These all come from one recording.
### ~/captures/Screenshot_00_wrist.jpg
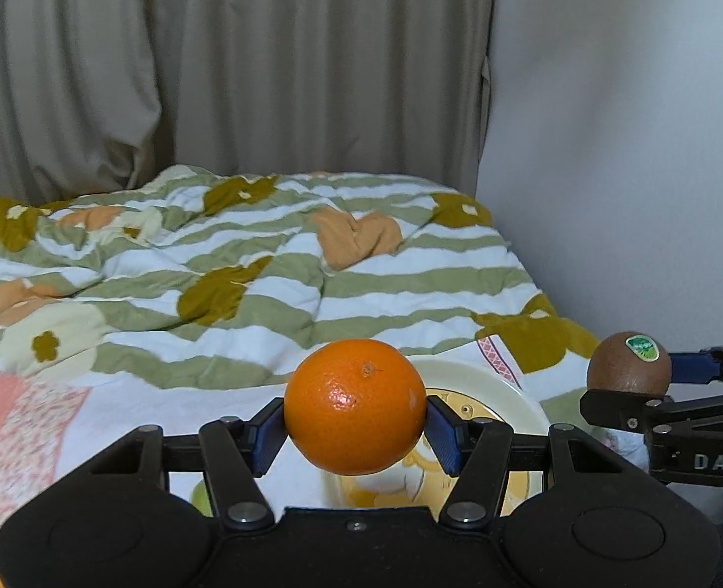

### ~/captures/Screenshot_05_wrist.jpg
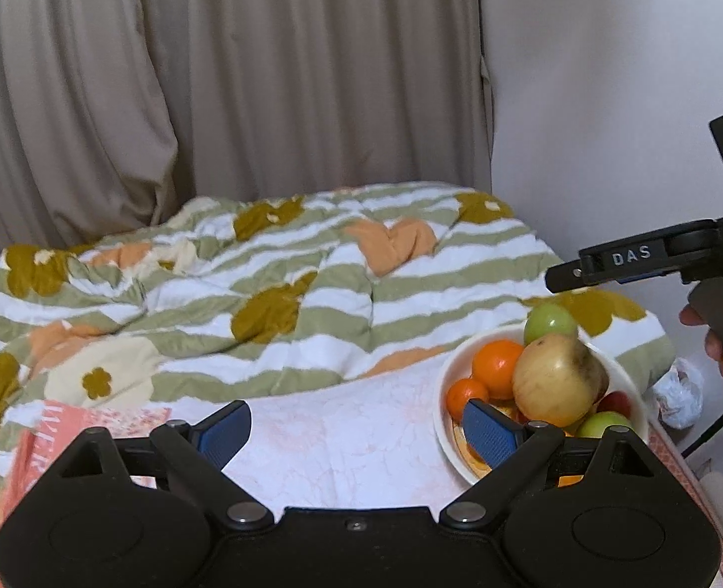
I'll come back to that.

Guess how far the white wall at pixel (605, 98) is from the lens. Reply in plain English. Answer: It's 67.0 centimetres away.
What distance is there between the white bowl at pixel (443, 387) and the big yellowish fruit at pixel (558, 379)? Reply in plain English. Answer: The distance is about 10.1 centimetres.
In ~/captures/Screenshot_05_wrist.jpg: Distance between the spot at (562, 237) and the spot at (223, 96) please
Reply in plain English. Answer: Just about 116.8 centimetres.
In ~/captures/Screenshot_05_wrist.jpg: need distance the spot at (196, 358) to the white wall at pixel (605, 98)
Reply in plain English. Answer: Approximately 109.3 centimetres.
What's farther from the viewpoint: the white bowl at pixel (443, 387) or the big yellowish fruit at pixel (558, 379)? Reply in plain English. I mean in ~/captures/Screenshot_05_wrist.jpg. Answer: The white bowl is farther.
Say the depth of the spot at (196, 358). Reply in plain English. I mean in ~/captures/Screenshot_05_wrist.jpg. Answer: Its depth is about 65.0 centimetres.
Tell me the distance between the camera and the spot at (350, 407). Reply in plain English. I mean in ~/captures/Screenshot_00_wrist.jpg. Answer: 12.2 centimetres from the camera.
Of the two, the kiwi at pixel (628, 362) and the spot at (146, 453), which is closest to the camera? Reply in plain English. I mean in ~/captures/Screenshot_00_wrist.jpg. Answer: The spot at (146, 453) is closer.
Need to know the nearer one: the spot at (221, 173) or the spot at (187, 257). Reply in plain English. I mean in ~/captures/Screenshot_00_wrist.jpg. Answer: The spot at (187, 257), by the look of it.
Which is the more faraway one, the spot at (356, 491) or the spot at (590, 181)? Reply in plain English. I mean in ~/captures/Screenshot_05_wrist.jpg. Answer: My answer is the spot at (590, 181).
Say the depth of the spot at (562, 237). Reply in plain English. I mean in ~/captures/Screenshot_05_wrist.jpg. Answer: Approximately 99.7 centimetres.
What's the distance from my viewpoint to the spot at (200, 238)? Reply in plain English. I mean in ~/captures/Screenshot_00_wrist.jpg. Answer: Looks like 85.3 centimetres.
